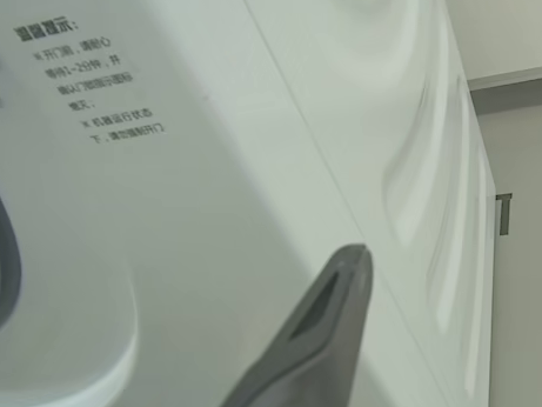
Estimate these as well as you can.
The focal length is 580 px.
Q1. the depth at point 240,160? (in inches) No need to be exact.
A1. 9 in or so.

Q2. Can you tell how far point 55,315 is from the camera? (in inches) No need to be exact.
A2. 14 in or so.

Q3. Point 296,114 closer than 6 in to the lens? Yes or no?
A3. No.

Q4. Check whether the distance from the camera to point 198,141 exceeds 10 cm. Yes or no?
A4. Yes.

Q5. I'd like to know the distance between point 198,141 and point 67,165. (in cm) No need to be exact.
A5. Roughly 5 cm.

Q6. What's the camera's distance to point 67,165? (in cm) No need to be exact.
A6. Depth: 24 cm.

